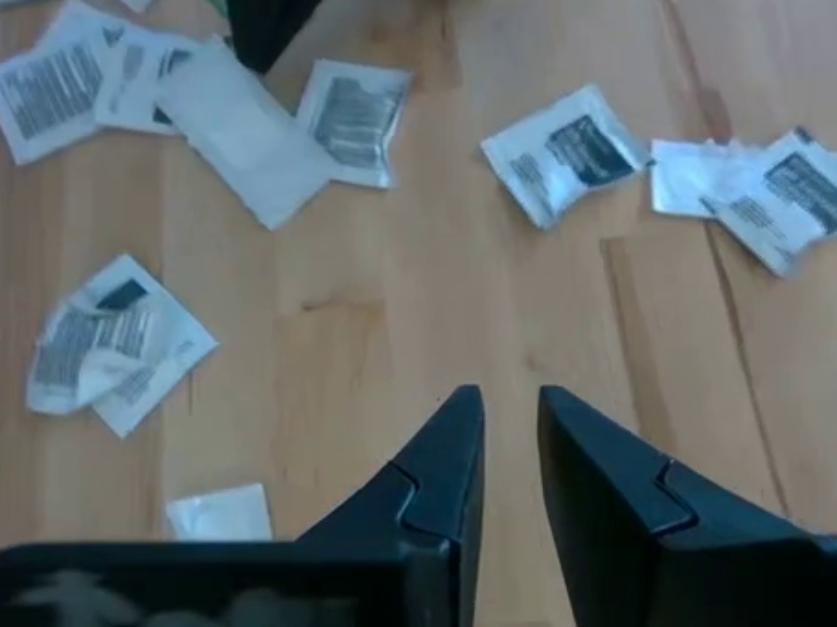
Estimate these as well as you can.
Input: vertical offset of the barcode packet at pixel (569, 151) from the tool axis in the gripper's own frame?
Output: 1.3 in up.
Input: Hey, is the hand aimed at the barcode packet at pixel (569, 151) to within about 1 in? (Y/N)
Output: N.
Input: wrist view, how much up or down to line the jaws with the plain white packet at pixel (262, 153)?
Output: 1.2 in up.
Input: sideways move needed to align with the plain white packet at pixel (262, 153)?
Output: 3.8 in left.
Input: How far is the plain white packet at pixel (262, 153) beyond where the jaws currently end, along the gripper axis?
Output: Roughly 6.5 in.
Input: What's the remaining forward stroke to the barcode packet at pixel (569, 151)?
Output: Roughly 6.4 in.
